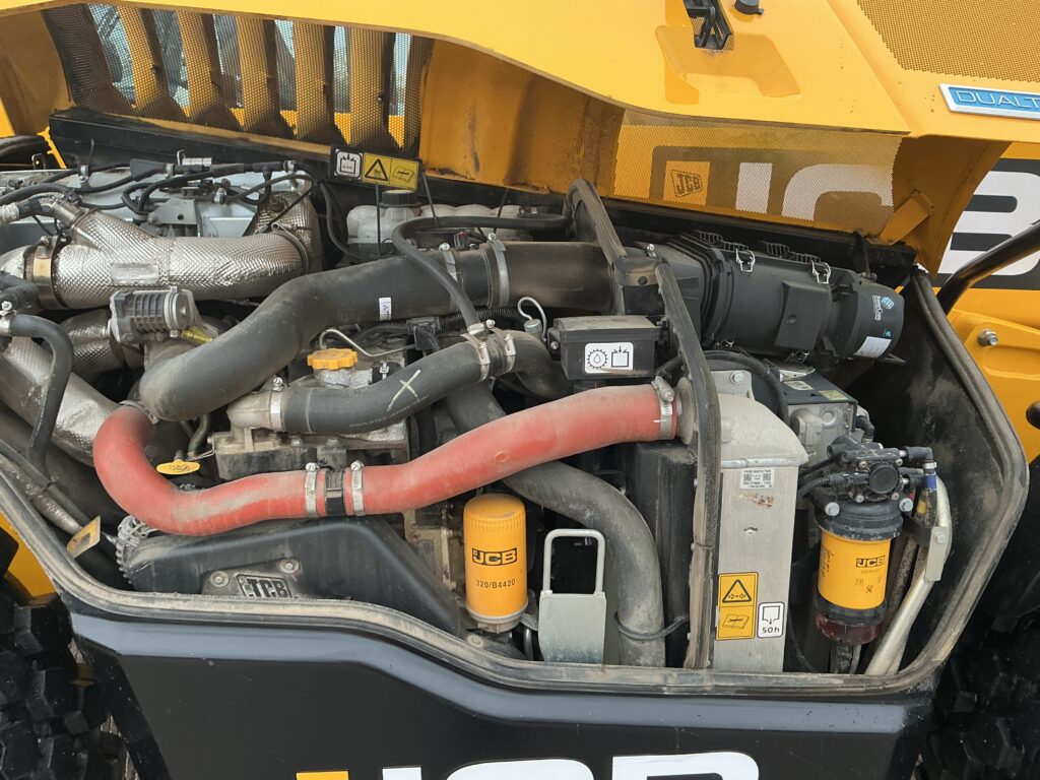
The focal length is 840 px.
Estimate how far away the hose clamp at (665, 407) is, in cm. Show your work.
Edge pixels: (659, 376), (668, 439)
Actual size ≈ 8.2 cm
Size in the image = √((668 - 659)² + (439 - 376)²) = 64 px
Depth = focal length × actual size / size in the image = 840 × 8.2 / 64 = 107.6 cm
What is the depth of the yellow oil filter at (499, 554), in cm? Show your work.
Edge pixels: (493, 493), (496, 633)
Actual size ≈ 21.2 cm
Size in the image = √((496 - 493)² + (633 - 493)²) = 140 px
Depth = focal length × actual size / size in the image = 840 × 21.2 / 140 = 127.2 cm
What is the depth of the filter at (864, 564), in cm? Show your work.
Edge pixels: (860, 503), (856, 645)
Actual size ≈ 18.6 cm
Size in the image = √((860 - 856)² + (645 - 503)²) = 142 px
Depth = focal length × actual size / size in the image = 840 × 18.6 / 142 = 110.0 cm
